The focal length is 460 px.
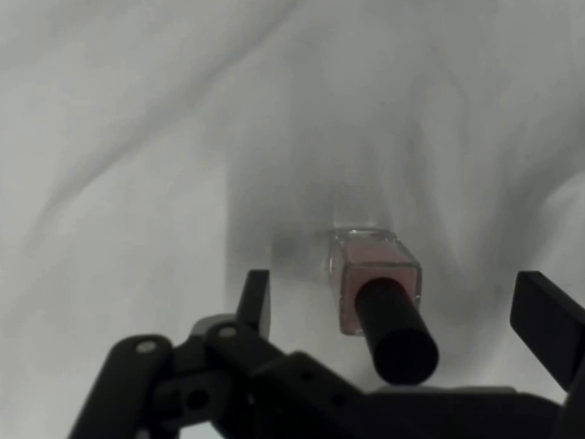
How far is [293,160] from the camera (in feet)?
0.599

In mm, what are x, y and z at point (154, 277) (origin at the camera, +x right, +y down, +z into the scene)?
(-58, 25, 195)

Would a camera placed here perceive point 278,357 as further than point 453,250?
No

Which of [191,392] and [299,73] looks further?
[299,73]

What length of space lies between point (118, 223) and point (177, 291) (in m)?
0.037

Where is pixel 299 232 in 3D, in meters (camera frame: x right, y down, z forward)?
(0.003, 0.005, 0.190)

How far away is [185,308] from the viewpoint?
7.81 inches

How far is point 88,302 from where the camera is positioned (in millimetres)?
197

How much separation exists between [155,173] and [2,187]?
0.061 meters

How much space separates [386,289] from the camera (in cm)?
14.3

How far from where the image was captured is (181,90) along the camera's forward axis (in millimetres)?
176

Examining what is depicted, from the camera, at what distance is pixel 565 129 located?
0.179m

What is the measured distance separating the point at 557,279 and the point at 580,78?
8.3 centimetres

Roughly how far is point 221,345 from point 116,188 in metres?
0.102

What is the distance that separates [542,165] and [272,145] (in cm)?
11.0

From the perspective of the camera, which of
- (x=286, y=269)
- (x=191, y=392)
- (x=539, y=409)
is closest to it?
(x=539, y=409)

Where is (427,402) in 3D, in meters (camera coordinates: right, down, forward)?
(0.027, 0.037, 0.092)

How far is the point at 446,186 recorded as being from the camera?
0.185 meters

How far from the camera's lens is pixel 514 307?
15.8 centimetres

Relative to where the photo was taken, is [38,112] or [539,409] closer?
[539,409]

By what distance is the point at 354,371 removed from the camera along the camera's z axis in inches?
8.09

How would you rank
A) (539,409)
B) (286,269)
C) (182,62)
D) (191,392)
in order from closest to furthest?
(539,409), (191,392), (182,62), (286,269)

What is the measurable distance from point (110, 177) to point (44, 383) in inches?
3.95
